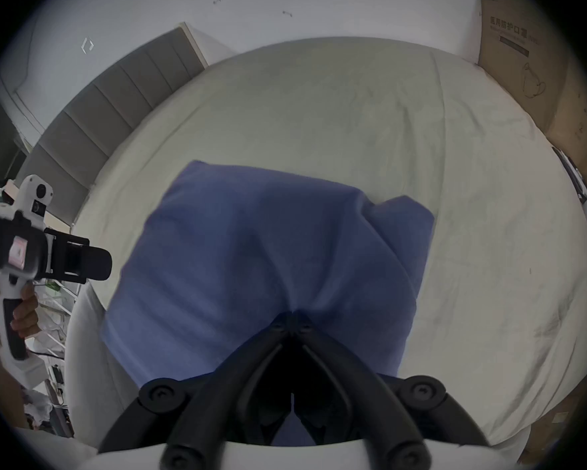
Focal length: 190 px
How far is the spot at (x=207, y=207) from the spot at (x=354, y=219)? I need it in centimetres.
13.5
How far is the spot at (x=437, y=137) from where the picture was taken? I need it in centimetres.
16.1
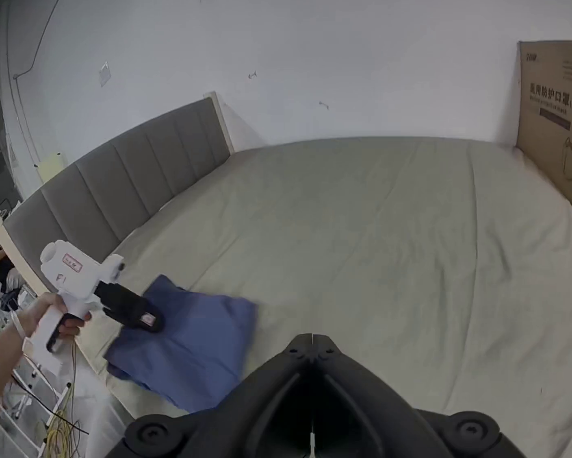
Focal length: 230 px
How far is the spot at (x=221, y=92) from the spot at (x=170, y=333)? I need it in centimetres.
121.2
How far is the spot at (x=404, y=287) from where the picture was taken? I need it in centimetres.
31.0
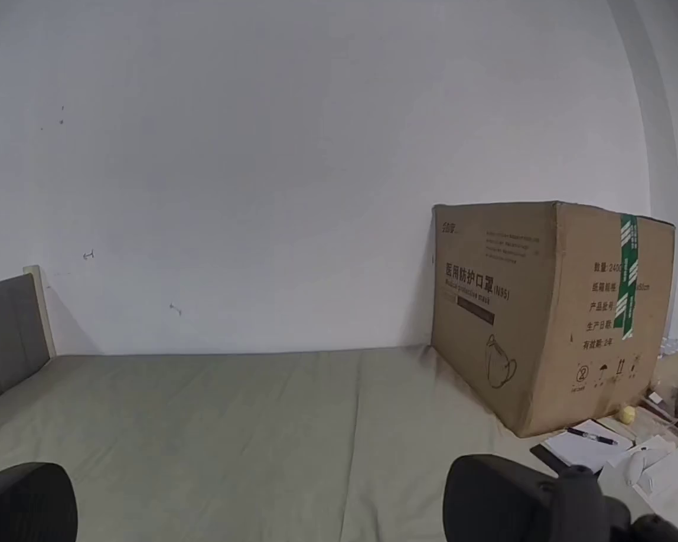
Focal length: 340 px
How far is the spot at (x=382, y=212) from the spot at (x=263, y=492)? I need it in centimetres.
91.1
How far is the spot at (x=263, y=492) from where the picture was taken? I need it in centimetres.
47.0
